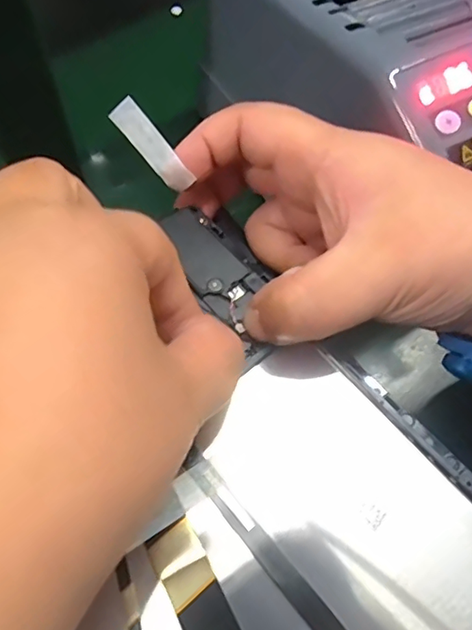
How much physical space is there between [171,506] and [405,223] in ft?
0.342

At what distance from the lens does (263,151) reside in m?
0.172

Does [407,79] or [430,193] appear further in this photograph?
[407,79]

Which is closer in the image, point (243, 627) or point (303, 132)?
point (243, 627)

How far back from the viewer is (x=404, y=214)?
14.7cm

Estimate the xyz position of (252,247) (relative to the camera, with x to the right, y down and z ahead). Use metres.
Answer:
(0.006, -0.027, 0.201)

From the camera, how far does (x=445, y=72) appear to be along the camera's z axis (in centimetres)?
20.5

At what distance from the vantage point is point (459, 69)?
0.206m

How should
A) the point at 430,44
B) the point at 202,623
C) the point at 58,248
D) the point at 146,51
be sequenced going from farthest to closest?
the point at 146,51 → the point at 430,44 → the point at 202,623 → the point at 58,248

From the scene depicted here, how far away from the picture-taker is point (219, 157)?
181 mm

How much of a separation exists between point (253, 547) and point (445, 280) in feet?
0.302

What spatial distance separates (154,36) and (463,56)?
332 mm

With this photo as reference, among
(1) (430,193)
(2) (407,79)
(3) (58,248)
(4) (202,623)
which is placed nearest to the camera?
(3) (58,248)

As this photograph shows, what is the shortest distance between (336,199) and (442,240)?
1.31 inches

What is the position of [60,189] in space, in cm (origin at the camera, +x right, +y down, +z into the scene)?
(-4.7, -3.3, 13.5)

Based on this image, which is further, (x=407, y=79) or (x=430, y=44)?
(x=430, y=44)

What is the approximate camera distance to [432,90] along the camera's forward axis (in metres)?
0.202

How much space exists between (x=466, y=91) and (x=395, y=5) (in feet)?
0.210

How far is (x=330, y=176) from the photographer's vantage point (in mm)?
157

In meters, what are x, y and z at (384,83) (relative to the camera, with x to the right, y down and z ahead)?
(0.058, -0.091, 0.203)

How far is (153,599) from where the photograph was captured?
0.131m

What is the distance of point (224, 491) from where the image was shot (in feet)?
0.480

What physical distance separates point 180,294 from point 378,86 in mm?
124
